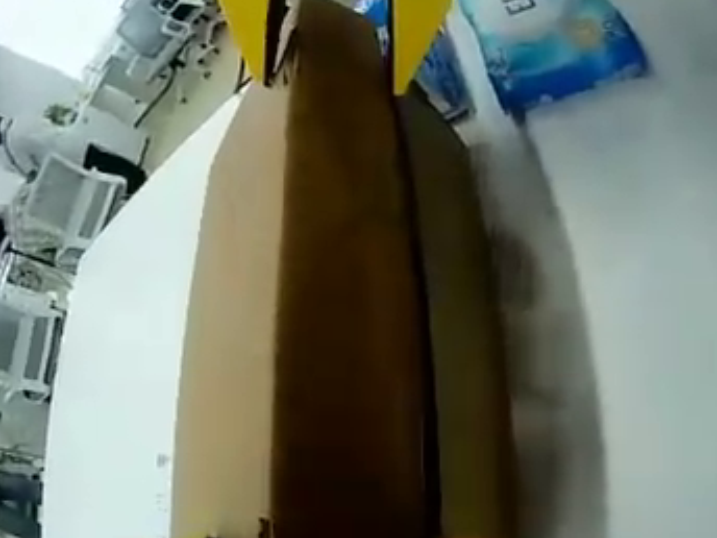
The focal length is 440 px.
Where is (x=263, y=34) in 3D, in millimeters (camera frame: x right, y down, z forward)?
(-32, -90, 148)

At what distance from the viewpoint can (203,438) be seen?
13.6 centimetres

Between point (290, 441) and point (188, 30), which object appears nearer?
point (290, 441)

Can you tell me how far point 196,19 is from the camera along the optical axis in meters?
3.313

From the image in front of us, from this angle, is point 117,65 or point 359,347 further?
point 117,65

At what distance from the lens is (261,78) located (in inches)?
6.39

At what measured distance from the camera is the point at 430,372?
12.5cm

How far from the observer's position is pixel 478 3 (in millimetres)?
236

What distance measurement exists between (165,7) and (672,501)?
423.6 cm

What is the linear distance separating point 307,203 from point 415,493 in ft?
0.272

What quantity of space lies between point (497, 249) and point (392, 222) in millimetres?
125

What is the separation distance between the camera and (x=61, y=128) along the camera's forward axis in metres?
2.592

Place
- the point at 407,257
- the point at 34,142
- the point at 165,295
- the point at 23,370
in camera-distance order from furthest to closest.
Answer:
the point at 34,142, the point at 23,370, the point at 165,295, the point at 407,257

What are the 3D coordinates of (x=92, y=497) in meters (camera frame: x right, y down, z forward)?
(-0.367, 0.305, 0.466)

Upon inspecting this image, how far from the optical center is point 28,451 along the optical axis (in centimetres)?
207.8

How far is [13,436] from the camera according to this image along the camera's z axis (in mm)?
2016

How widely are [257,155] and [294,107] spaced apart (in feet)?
0.086
